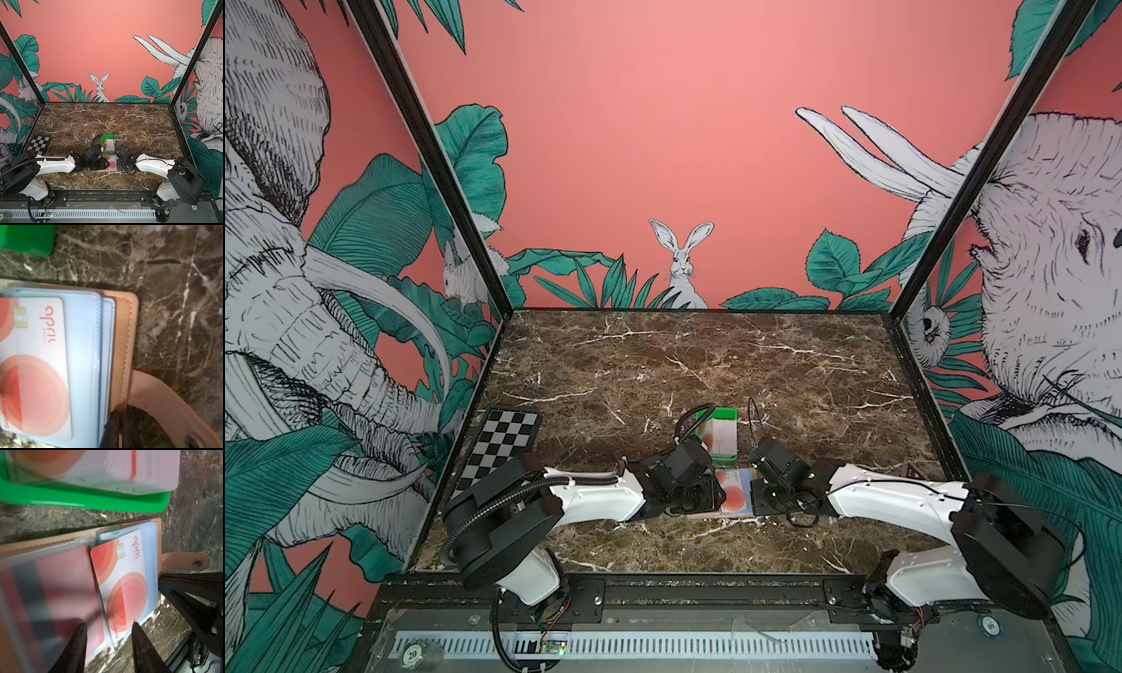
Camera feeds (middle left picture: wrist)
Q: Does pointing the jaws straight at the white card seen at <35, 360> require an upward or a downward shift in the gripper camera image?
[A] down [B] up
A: [B]
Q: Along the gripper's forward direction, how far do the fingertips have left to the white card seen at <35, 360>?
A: 8 millimeters
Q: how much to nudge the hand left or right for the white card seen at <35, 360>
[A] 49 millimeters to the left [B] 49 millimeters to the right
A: [A]
